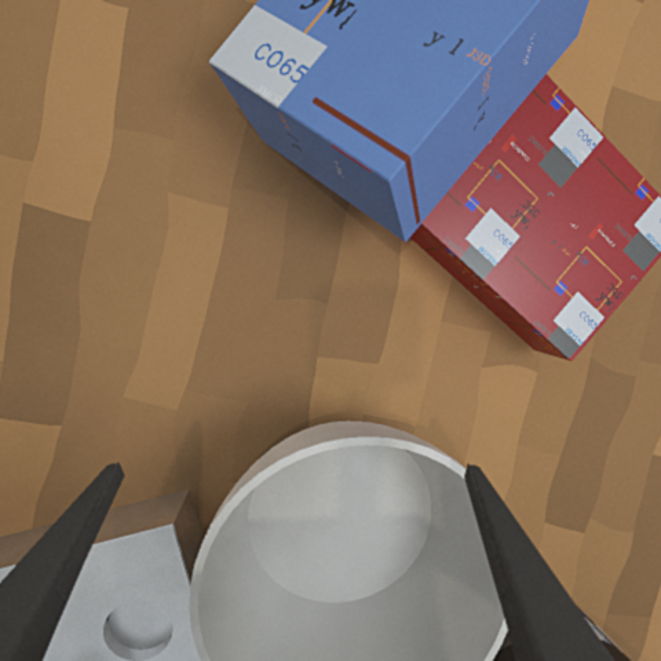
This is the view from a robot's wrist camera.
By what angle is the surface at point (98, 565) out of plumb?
About 90 degrees
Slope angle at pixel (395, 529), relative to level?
About 0 degrees
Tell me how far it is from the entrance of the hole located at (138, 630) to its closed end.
About 0.005 metres
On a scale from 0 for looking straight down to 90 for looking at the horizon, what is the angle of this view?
About 9 degrees
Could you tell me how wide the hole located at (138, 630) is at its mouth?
About 0.027 metres
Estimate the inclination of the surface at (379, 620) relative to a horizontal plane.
About 71 degrees
